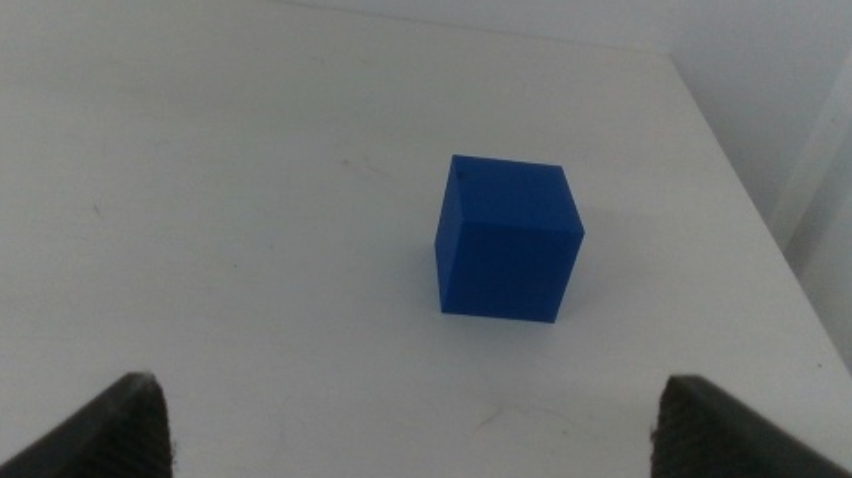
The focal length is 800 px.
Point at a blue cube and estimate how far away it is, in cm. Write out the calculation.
Position in the image: (509, 237)
Endpoints: (502, 317), (517, 161)
Apparent size = sqrt((517 - 502)^2 + (317 - 161)^2) = 157 px
Actual size: about 7.0 cm
Depth = focal length * actual size / apparent size = 800 * 7.0 / 157 = 35.7 cm
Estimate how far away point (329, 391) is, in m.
0.31
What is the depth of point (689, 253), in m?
0.42
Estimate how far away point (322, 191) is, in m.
0.42
